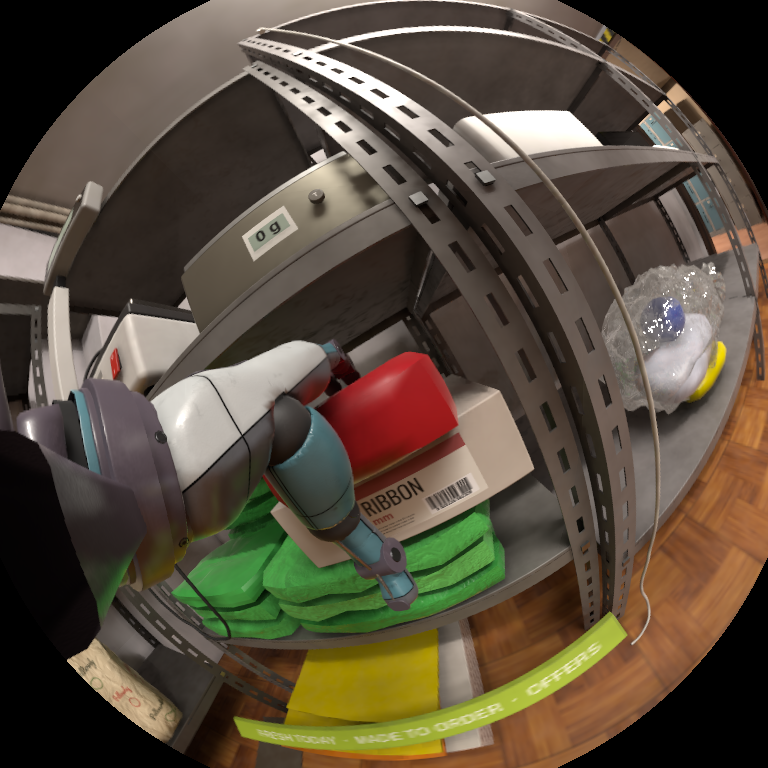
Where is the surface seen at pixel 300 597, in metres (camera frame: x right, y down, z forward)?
(-0.098, 0.252, 0.213)

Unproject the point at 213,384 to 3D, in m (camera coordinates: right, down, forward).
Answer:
(-0.055, 0.000, 0.070)

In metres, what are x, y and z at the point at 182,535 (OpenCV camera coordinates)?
(-0.054, 0.041, 0.044)

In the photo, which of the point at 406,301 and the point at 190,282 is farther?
the point at 406,301

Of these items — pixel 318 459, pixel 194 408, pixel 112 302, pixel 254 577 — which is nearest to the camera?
pixel 194 408

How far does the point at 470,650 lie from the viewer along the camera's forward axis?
0.305 m

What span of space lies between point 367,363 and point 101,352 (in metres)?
0.709

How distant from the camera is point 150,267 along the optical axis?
0.477 meters

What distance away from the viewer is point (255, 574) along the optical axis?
0.893ft

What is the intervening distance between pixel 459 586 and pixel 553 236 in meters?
0.945

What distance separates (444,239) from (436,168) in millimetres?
69

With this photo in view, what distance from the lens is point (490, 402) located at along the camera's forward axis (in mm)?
186

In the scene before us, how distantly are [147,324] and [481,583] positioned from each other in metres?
0.515

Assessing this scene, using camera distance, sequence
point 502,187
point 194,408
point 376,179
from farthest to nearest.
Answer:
point 376,179 > point 502,187 > point 194,408

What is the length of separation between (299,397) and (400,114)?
0.257 meters

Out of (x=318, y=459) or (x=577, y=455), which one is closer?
(x=318, y=459)

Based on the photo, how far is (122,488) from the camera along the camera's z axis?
0.075ft

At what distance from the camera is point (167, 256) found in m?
0.499

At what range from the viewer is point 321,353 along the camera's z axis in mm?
149

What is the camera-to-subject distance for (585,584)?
197 millimetres

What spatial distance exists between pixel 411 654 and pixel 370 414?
574mm

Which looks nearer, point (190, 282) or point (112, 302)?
point (190, 282)

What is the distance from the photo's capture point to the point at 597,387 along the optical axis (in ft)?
0.490
